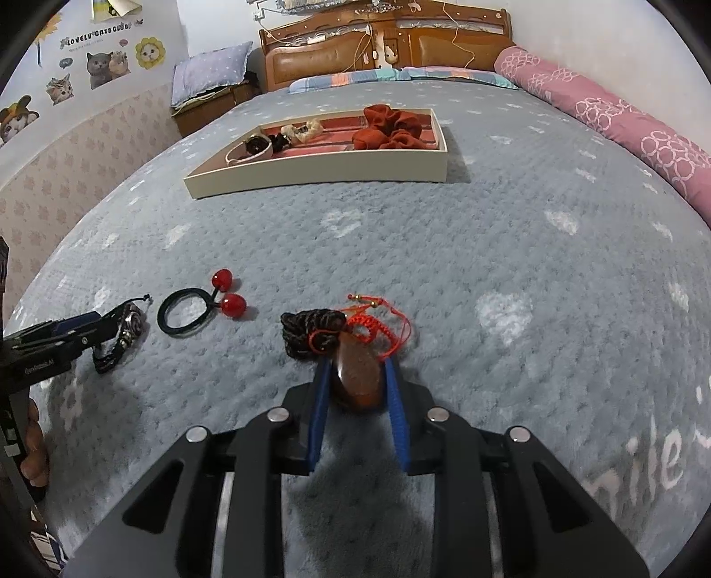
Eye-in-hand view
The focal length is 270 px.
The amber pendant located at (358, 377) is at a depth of 11.2 cm.
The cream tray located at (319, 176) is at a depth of 27.1 cm.
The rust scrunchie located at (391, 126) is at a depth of 28.1 cm.
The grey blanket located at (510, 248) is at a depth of 17.4 cm.
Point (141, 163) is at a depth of 127.1 cm.
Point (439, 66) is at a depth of 118.0 cm.
